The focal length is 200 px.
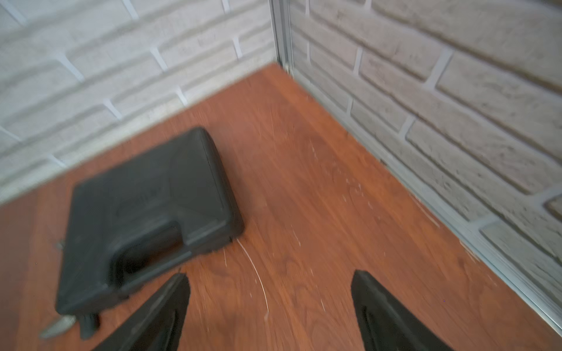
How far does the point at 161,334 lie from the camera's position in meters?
0.077

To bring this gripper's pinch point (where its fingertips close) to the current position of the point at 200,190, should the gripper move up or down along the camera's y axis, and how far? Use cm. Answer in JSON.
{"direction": "up", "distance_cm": 2.8}

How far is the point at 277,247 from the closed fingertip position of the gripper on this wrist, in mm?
199

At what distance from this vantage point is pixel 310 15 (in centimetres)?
36.8

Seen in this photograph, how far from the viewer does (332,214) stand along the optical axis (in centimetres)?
30.1

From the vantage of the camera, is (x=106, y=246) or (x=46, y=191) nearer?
(x=106, y=246)

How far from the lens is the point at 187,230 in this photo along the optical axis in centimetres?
25.2

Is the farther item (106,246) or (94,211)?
(94,211)

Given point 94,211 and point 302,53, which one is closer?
point 94,211

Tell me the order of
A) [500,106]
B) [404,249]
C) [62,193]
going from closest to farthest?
[500,106] < [404,249] < [62,193]

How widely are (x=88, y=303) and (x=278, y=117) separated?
1.271 feet

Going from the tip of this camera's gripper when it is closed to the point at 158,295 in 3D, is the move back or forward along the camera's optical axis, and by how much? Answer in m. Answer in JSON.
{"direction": "back", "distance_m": 0.018}

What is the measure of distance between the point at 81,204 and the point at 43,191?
9.21 inches

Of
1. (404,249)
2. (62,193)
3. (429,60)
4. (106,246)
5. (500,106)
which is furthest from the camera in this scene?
(62,193)

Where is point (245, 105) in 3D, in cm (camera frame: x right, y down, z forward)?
(-5.9, -13.8, 43.6)

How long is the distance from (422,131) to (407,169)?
6.8 cm

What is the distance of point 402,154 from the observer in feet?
1.024

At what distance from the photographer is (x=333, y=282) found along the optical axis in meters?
0.258

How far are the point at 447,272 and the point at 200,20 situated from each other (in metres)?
0.578

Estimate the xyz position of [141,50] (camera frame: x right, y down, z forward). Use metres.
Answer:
(-0.257, -0.226, 0.390)

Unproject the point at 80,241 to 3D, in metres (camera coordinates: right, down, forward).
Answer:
(-0.245, 0.082, 0.252)

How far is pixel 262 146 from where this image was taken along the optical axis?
377 millimetres

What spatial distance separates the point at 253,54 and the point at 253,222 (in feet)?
1.337

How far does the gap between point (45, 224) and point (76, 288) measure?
0.232 metres

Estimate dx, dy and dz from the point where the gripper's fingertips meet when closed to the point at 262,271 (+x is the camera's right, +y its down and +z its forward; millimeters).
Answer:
(-14, 78, 180)

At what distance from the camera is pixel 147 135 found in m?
0.439

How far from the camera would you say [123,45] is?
1.216 ft
